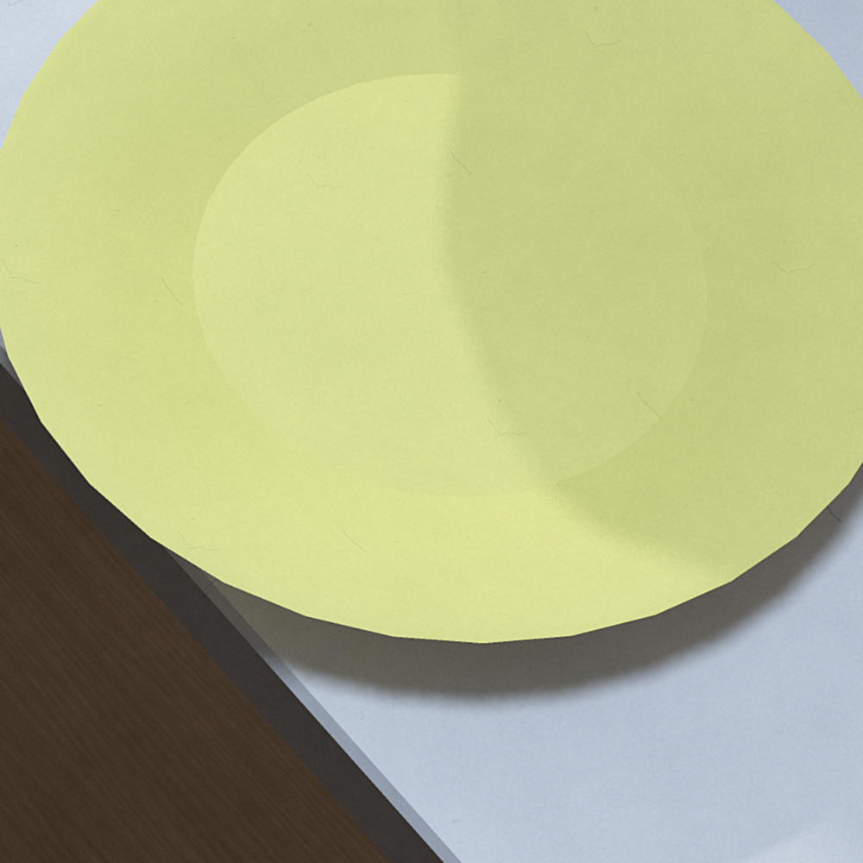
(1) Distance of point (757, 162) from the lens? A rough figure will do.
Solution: About 55 cm.
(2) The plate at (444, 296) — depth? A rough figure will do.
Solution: About 54 cm.
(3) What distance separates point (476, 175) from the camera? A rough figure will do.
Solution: About 55 cm.
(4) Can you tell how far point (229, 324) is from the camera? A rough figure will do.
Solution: About 53 cm.
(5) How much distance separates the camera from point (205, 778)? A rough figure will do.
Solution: About 128 cm.
